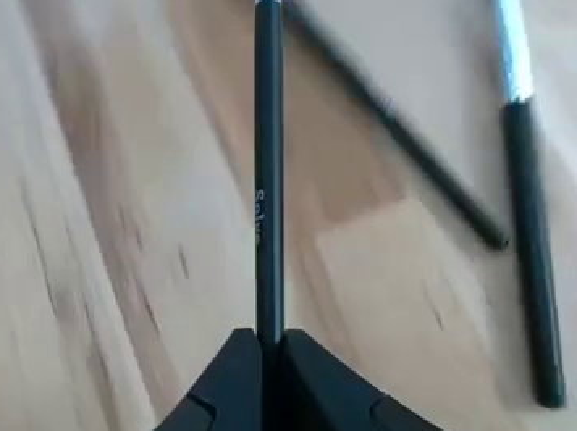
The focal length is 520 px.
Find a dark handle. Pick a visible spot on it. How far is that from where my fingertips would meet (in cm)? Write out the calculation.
Where the fingertips would meet: at (275, 348), depth ≈ 10.9 cm
Dark handle: at (518, 120), depth ≈ 14.5 cm
Forward = object depth - fingertip depth = 14.5 - 10.9 = 3.6 cm
Right of the fingertips ≈ 7.1 cm
Down from the fingertips ≈ -5.8 cm
Distance = √(forward² + right² + down²) = √(3.6² + 7.1² + (-5.8)²) = 9.8 cm
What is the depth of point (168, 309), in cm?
14.6
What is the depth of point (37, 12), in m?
0.178
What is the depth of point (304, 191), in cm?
15.1
